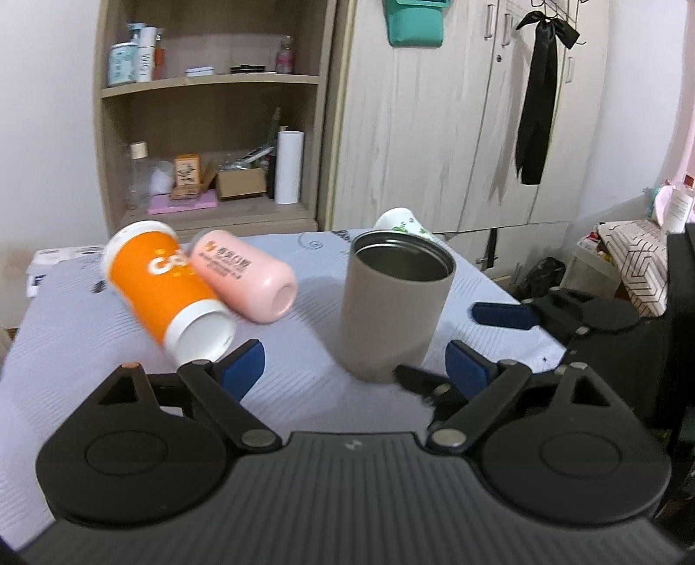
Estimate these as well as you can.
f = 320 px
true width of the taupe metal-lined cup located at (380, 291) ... 6.8 cm
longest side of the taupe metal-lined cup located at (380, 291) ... 11.6 cm
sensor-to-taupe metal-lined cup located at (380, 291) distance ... 19.7 cm
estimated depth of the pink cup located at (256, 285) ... 25.8 cm
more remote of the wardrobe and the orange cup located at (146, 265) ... the wardrobe
